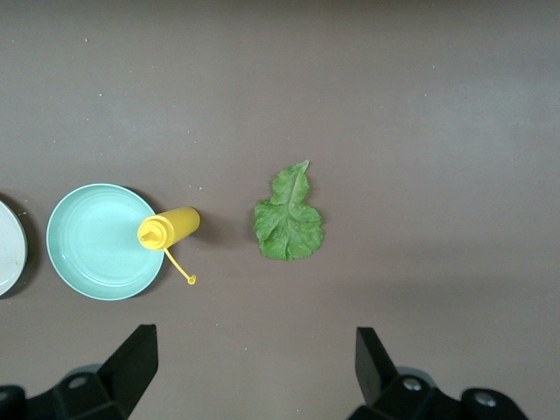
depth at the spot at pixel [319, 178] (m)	0.565
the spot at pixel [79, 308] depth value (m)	0.600
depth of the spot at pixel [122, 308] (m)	0.598
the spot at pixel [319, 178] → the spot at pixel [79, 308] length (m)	0.484
